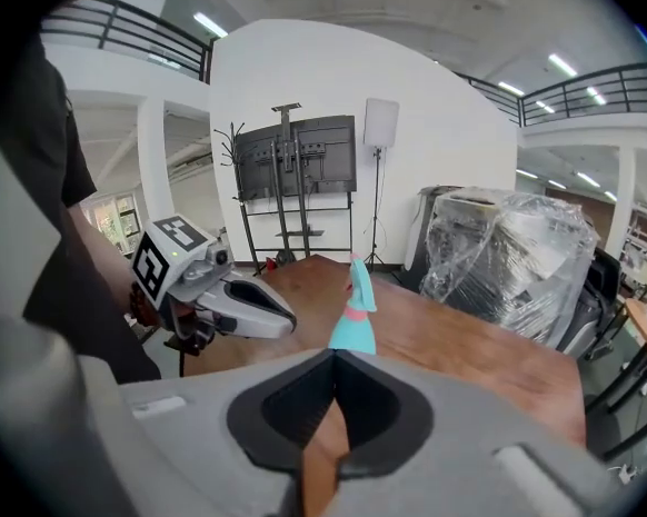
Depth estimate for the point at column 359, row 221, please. 63.9 inches
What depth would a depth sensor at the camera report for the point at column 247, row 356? 11.9 inches
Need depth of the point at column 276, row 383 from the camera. 2.5 inches
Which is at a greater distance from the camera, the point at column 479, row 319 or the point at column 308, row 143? the point at column 308, row 143
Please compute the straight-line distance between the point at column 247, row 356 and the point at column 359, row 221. 60.1 inches
